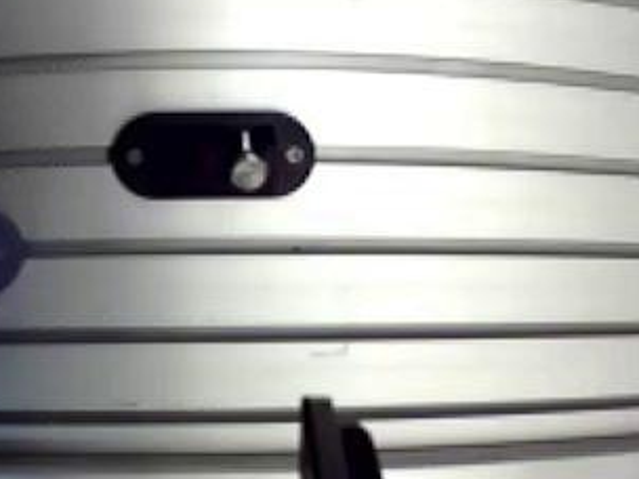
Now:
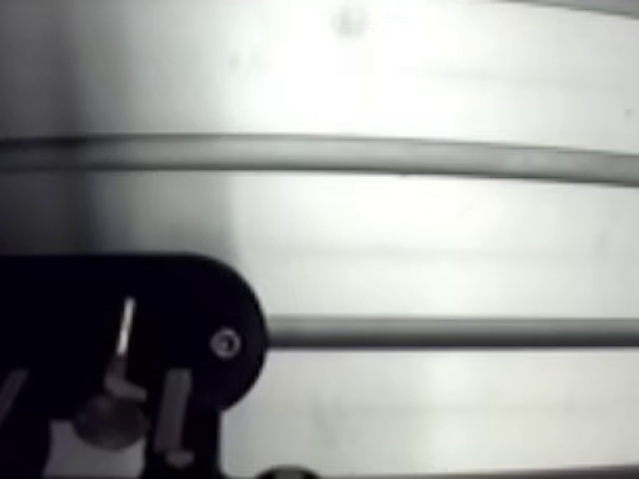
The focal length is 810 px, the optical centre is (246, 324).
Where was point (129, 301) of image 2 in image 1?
[244, 131]
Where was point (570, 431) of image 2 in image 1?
[483, 217]
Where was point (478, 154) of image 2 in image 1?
[422, 62]
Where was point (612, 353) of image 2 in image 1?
[504, 172]
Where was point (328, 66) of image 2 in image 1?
[344, 17]
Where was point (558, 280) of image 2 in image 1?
[469, 129]
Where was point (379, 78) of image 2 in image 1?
[370, 23]
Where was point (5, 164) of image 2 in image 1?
[173, 65]
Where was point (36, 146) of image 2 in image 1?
[191, 55]
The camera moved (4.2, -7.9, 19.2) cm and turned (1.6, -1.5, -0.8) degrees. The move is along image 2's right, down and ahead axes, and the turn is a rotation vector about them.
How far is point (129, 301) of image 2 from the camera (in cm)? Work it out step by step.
Match in image 1: (244, 131)
Lens distortion: small
Without the rotation = (244, 131) rotated by (-1.6, 1.5, 0.8) degrees = (268, 155)
Shift in y = 155 - 301 = -146 px
Pixels from centre = 155 - 324 = -169 px
Depth = (focal length * move down - pixels from centre * move ahead) / shift = (810 * (-7.9) - (-169) * 19.2) / (-146) = (-6399 - (-3244.8)) / (-146) = -3154.2 / (-146) = 21.6 cm
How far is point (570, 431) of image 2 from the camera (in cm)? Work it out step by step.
Match in image 1: (483, 217)
Lens distortion: too large to triangulate
Depth ≈ 23.7 cm
